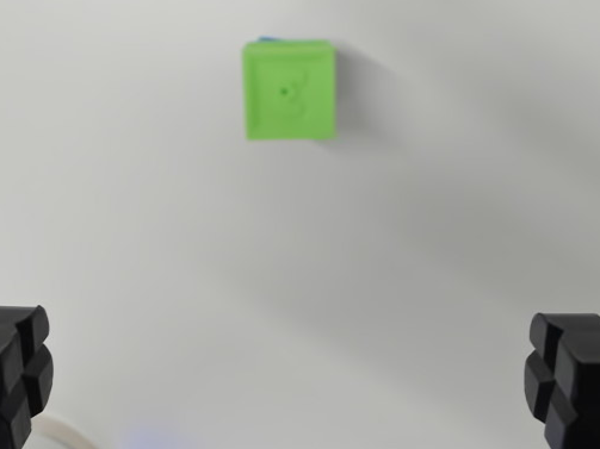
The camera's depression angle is 69°.
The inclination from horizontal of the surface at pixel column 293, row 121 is 5°.
